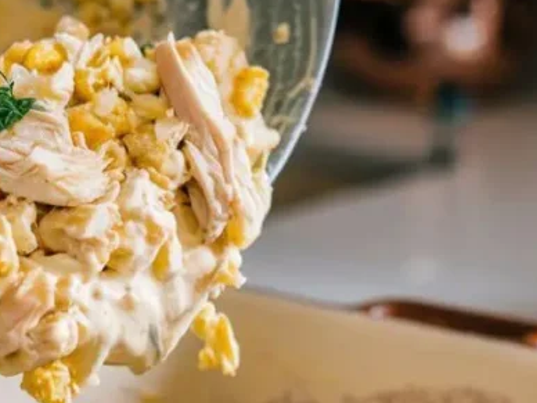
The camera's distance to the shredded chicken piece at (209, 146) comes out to 27.9in.
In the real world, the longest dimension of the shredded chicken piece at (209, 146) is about 2.5in.
